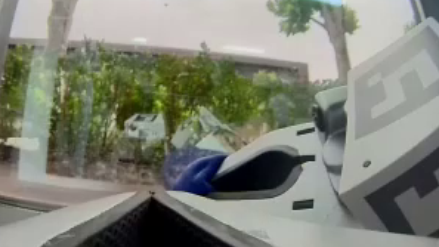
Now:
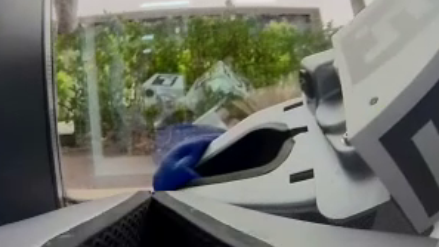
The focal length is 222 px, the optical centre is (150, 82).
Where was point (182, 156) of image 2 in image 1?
moved
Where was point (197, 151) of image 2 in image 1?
moved
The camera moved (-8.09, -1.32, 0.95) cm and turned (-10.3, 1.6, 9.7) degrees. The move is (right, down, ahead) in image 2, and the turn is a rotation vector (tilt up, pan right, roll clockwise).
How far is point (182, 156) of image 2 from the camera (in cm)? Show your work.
Match in image 1: it moved, so can't triangulate
Depth ~ 16.6 cm
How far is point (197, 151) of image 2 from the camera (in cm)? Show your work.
Match in image 1: it moved, so can't triangulate
Depth ~ 16.6 cm
